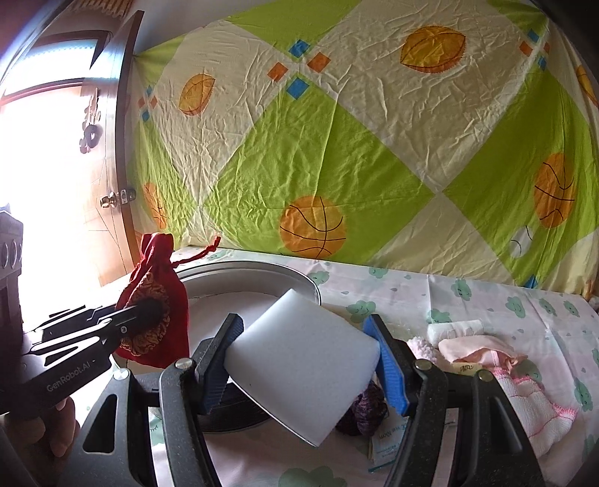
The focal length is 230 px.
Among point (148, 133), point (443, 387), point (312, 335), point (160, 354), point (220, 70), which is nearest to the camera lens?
point (443, 387)

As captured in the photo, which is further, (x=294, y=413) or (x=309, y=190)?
(x=309, y=190)

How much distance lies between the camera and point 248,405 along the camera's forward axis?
157 mm

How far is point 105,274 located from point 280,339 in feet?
4.617

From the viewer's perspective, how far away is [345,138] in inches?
14.76

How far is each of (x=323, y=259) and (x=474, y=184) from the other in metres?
0.362

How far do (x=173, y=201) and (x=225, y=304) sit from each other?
0.446 m

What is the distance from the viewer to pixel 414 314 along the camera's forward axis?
315 millimetres

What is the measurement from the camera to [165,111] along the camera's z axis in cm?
50.5

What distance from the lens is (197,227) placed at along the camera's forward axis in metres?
0.616

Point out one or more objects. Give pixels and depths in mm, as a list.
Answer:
- white sponge block (299,360): 87 mm
- tin (262,271): 372 mm
- rolled white cloth (454,329): 230 mm
- packet (385,438): 129 mm

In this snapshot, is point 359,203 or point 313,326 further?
point 359,203

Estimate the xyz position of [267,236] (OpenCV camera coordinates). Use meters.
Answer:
(-0.082, -0.050, 0.535)

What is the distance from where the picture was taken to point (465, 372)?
167 millimetres

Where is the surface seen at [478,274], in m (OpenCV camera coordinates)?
(0.371, 0.035, 0.380)

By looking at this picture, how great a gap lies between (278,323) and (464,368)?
0.209 meters

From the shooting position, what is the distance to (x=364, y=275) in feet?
1.470

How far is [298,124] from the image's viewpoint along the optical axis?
0.395 meters
